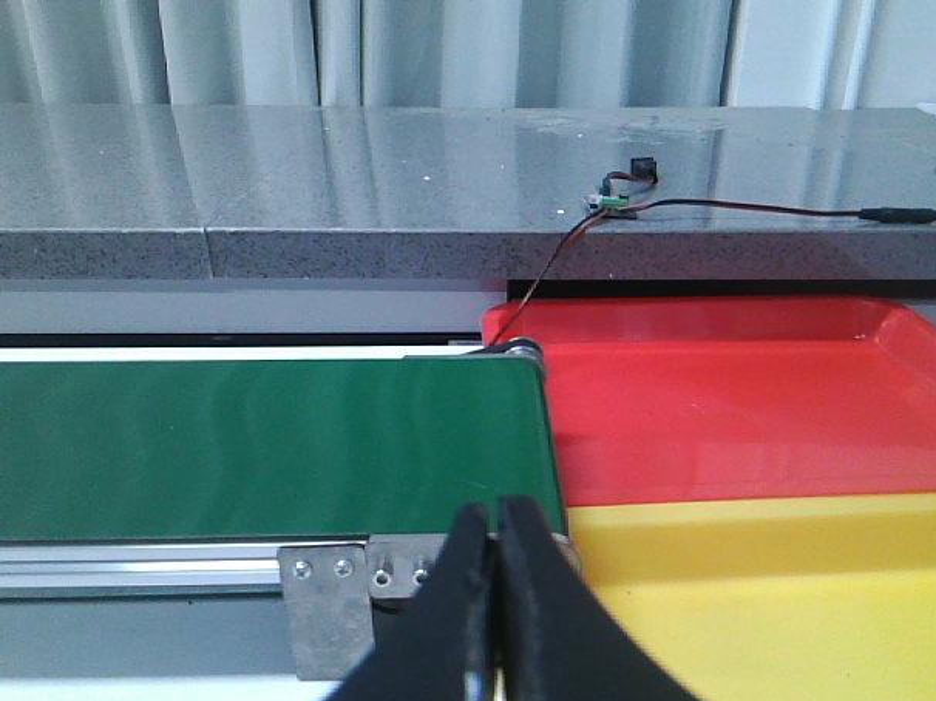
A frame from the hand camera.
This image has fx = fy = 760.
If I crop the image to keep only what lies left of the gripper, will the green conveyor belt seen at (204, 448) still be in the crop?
yes

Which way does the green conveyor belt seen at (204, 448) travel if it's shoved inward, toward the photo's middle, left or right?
right

